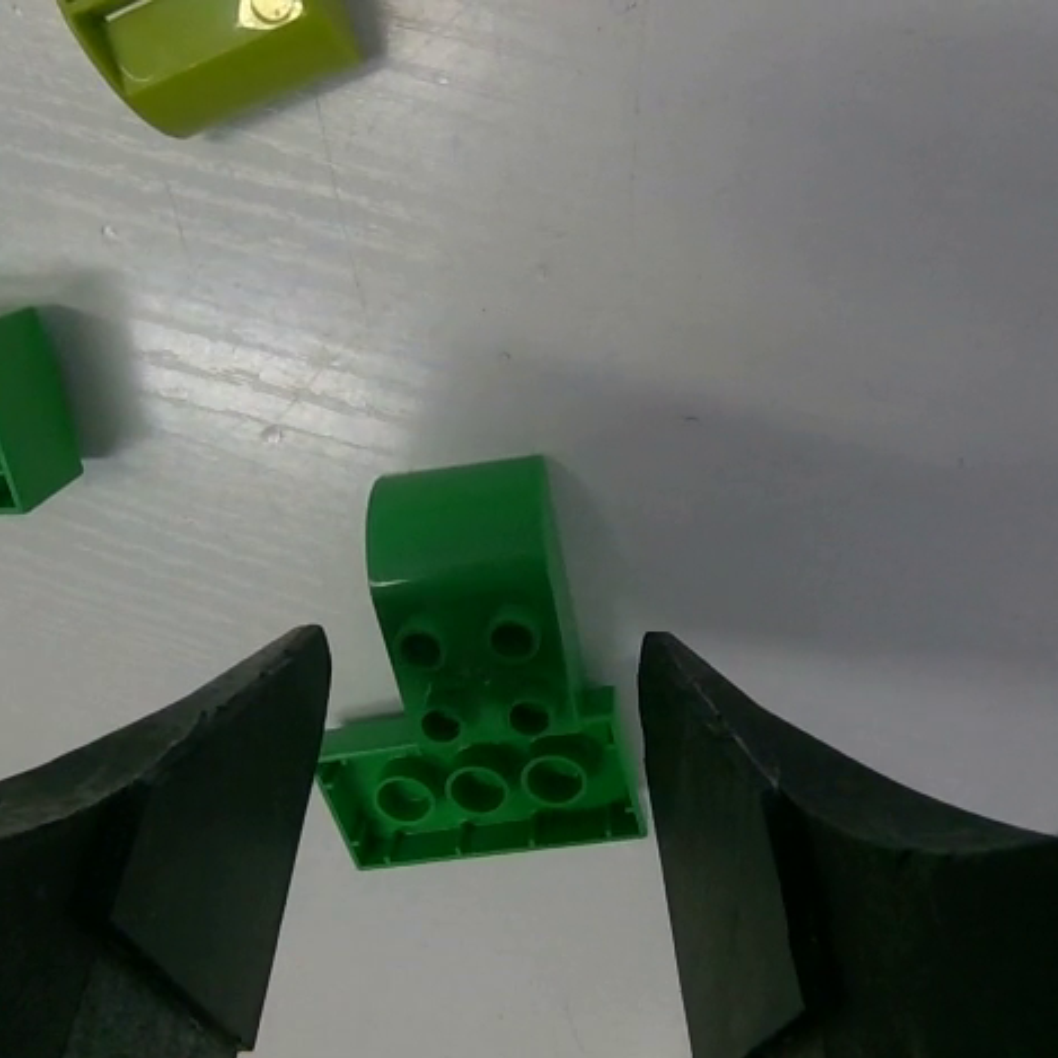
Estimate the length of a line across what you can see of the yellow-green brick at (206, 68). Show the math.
Real size ≈ 3.5 cm
Edges: (95, 68), (355, 68)
Size in the image = 355 - 95 = 260 px
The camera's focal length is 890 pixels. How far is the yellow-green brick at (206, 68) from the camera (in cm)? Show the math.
Distance from the camera = focal length * real size / size in the image = 890 * 3.5 / 260 = 12.0 cm
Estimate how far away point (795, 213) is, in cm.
13.2
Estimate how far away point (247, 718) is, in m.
0.106
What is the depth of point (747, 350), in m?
0.143
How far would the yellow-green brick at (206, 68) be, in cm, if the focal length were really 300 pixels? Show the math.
Distance from the camera = focal length * real size / size in the image = 300 * 3.5 / 260 = 4.0 cm
